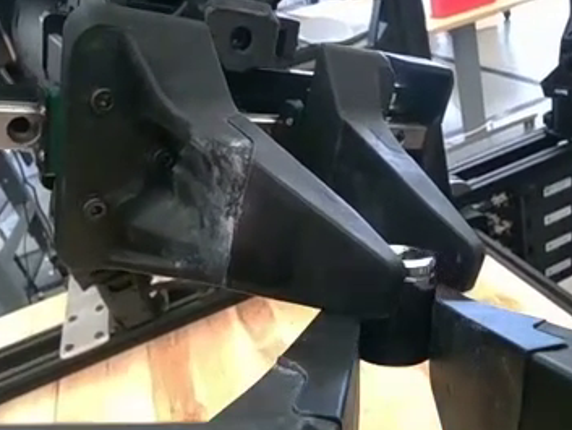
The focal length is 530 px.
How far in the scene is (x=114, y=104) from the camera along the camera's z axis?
0.12 m

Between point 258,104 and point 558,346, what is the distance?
0.12 m

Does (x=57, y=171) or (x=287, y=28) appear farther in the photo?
(x=287, y=28)

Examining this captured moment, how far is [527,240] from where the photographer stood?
0.67 m

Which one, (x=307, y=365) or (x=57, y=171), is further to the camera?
(x=57, y=171)

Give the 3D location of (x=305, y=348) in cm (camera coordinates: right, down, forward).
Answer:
(0.3, 2.0, 7.8)

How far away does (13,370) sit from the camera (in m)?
0.58

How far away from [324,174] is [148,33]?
0.06 metres

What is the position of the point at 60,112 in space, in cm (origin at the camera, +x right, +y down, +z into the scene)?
(-4.9, -2.2, 12.3)

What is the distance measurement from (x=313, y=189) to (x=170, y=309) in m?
0.52

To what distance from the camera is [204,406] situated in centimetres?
47.5

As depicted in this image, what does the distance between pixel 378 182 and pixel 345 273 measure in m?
0.04

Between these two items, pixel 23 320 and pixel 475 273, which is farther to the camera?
pixel 23 320

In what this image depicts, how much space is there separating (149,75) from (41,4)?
12.2 cm

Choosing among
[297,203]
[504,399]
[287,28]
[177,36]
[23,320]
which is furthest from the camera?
[23,320]

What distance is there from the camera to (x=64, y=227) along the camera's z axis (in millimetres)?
124

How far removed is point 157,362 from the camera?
1.800ft

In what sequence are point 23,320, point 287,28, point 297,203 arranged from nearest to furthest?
point 297,203 → point 287,28 → point 23,320

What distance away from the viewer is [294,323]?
54.0cm

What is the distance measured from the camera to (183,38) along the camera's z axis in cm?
12.1

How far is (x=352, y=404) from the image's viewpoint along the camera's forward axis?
61mm

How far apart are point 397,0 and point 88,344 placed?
1.550 feet

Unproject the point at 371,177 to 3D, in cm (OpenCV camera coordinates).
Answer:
(2.2, -0.9, 13.0)
